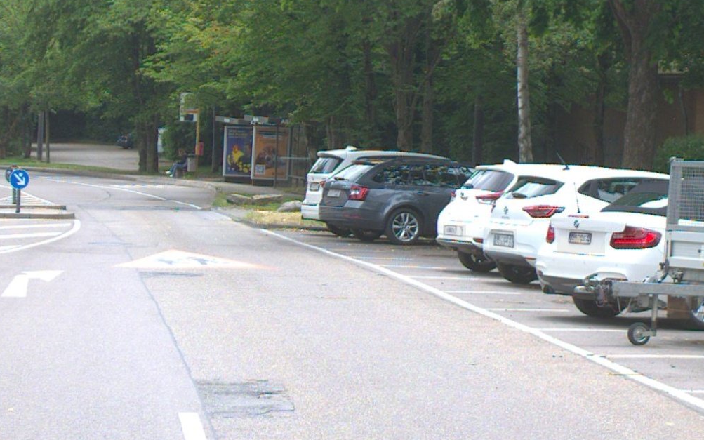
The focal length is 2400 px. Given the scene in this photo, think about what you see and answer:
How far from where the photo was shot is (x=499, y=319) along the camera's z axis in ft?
74.6

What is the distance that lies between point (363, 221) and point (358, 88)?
28303 millimetres

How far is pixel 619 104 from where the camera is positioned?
68350mm

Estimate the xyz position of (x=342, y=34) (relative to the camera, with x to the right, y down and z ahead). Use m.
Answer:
(-0.24, -4.54, 59.26)

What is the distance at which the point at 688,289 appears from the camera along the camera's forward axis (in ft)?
65.5

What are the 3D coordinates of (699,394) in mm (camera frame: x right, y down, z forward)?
(2303, 1146, 16124)

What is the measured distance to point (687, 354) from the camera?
1948 centimetres

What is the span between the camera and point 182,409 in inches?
560

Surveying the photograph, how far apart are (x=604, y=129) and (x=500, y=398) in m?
64.8

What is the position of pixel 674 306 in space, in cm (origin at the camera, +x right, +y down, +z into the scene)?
(267, 71, 2009)

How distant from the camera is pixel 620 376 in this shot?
17263 millimetres

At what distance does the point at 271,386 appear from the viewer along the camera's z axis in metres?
15.7

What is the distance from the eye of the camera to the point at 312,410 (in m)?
14.3

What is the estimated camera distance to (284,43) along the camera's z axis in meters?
68.6
